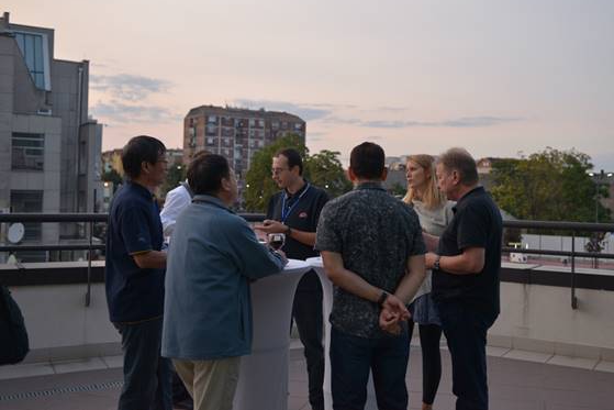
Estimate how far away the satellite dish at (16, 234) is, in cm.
937.5
